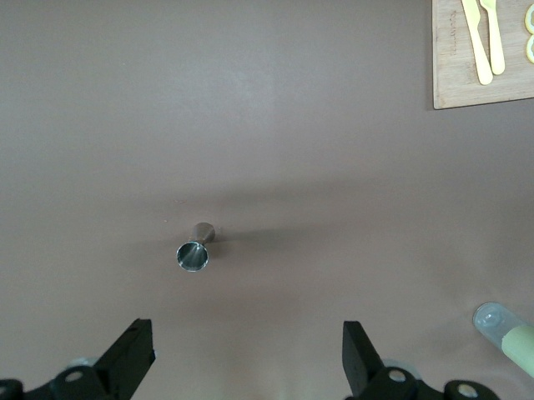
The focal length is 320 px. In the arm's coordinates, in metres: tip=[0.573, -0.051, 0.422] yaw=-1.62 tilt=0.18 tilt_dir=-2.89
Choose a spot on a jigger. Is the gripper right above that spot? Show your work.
Jigger: at (192, 254)
Going straight down, the gripper lands at: (251, 177)
Offset right in the image ≈ -0.095 m
Offset up in the image ≈ -0.102 m
Image right, in the arm's axes = (cos(yaw), sin(yaw)) = (cos(-1.62), sin(-1.62)) = (-0.049, -0.999)
Image up, in the arm's axes = (-sin(yaw), cos(yaw)) = (0.999, -0.049)
Move = offset right × image right + offset up × image up = -0.095 × (-0.049, -0.999) + (-0.102) × (0.999, -0.049) = (-0.097, 0.100) m
New position = tip + move = (0.573, -0.051) + (-0.097, 0.100) = (0.476, 0.049) m
Distance to move = √((-0.097)² + 0.100²) = 0.139 m
Lined up (within 0.02 m)? 0.139 ≥ 0.02, so no
